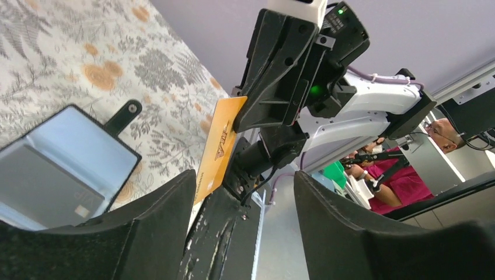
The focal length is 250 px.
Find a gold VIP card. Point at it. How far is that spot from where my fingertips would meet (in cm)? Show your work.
Where the fingertips would meet: at (245, 174), depth: about 14.9 cm
Gold VIP card: at (220, 140), depth: about 19.1 cm
Forward = object depth - fingertip depth = 19.1 - 14.9 = 4.2 cm
Right of the fingertips: about -1.9 cm
Down from the fingertips: about -2.1 cm
Distance = sqrt(forward^2 + right^2 + down^2) = sqrt(4.2^2 + (-1.9)^2 + (-2.1)^2) = 5.1 cm
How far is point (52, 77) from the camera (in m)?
0.29
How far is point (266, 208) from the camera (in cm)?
53.1
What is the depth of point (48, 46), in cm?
31.6
